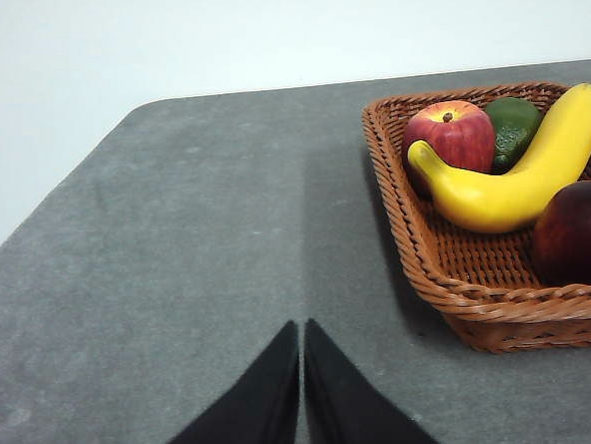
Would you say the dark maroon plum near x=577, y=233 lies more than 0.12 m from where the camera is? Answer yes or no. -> yes
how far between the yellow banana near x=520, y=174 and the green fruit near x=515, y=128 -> about 0.067 m
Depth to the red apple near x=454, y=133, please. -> about 0.323 m
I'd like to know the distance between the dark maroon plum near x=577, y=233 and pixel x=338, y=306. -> about 0.141 m
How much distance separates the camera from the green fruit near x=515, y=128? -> about 0.356 m
